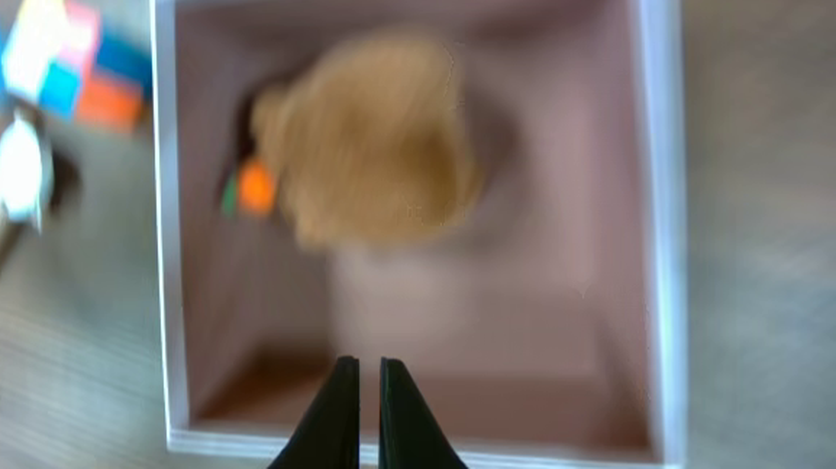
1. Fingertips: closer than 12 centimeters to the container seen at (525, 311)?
Nope
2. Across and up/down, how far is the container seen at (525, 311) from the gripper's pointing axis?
8.3 centimeters to the right; 8.4 centimeters down
